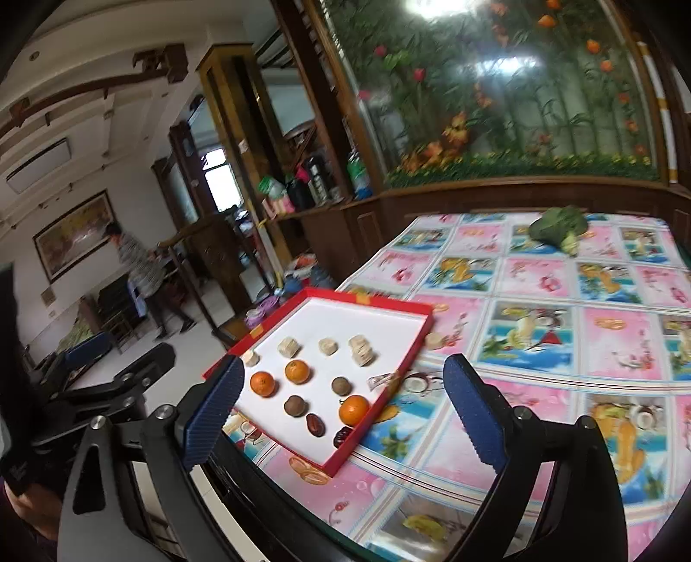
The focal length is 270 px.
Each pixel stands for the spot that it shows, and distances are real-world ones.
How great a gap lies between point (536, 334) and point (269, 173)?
226.5cm

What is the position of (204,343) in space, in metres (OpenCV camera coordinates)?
(-1.290, 0.551, 2.217)

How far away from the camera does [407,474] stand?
0.192 meters

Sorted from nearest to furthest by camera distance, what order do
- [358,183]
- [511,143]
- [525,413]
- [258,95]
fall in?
1. [525,413]
2. [511,143]
3. [358,183]
4. [258,95]

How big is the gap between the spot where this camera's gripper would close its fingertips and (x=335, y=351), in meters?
0.250

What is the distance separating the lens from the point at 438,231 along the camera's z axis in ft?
2.171

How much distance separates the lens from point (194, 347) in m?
2.226

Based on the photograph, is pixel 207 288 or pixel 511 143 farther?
pixel 207 288

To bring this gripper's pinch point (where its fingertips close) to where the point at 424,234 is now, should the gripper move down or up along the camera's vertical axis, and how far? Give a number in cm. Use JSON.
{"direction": "up", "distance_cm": 16.9}

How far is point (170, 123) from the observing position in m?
2.656

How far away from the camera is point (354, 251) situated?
1.735 metres

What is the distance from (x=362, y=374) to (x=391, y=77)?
5.119ft

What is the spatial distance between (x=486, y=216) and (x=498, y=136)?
2.718 feet

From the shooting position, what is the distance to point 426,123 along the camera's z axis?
121.9cm

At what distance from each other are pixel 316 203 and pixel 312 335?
5.345 feet

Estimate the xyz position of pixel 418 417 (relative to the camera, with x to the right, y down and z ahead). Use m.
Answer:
(0.080, 0.138, 0.245)

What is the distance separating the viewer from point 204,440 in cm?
7.0

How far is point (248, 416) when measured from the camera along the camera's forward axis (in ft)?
0.992

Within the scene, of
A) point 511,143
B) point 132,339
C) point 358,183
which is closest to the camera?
point 511,143

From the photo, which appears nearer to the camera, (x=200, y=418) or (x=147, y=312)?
(x=200, y=418)

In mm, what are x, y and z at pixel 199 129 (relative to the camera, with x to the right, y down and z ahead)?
(-2524, -2733, 3603)

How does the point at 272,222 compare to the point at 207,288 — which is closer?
the point at 272,222

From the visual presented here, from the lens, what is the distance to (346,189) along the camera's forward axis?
169.6 cm

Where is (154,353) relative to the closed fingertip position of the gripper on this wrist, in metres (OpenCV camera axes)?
(-0.119, 0.006, 0.004)

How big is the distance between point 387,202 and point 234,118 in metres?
1.527

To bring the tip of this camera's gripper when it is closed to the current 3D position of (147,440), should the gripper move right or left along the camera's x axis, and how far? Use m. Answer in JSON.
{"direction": "left", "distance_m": 0.060}

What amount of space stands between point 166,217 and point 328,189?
391.1 centimetres
